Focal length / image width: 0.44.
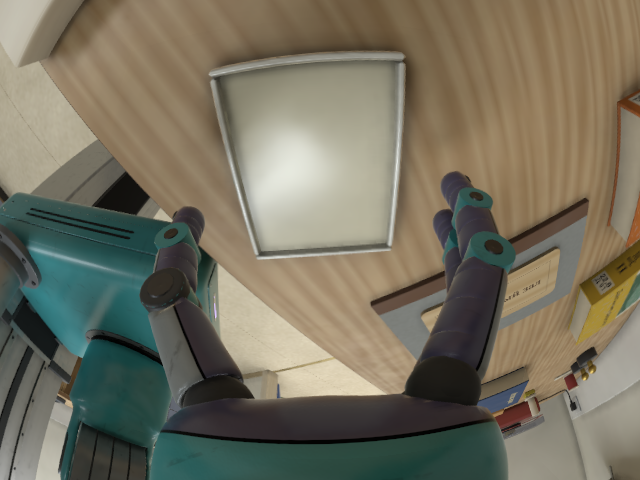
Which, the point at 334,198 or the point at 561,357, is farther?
the point at 561,357

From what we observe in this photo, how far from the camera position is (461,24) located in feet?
0.32

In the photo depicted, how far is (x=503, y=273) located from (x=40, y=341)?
0.52 m

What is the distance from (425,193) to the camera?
165 mm

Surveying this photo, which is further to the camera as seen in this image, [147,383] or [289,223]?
[147,383]

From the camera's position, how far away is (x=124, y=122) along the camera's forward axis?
0.415 ft

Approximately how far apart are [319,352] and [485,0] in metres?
2.24

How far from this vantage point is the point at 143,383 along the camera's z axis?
23.8 centimetres

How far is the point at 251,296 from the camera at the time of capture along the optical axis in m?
1.60

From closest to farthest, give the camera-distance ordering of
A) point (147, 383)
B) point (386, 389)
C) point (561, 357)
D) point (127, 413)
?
point (127, 413) < point (147, 383) < point (386, 389) < point (561, 357)

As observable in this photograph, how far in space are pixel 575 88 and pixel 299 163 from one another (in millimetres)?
190

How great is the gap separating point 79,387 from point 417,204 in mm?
375

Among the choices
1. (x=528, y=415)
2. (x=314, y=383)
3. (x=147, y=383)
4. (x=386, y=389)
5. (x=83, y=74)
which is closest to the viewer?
(x=83, y=74)

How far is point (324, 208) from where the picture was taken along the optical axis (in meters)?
0.16

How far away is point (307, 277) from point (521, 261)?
18.7 cm

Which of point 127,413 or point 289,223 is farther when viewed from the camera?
point 127,413

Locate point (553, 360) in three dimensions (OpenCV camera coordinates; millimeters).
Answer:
(531, 274, 436)

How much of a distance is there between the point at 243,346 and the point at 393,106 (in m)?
2.20

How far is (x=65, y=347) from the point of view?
308 millimetres

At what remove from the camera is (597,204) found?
16.6cm

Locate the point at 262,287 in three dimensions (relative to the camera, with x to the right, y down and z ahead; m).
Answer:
(-0.046, 0.038, 0.220)

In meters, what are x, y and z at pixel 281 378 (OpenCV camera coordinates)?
(-0.374, 1.344, 2.468)

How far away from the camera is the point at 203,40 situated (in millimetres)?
104
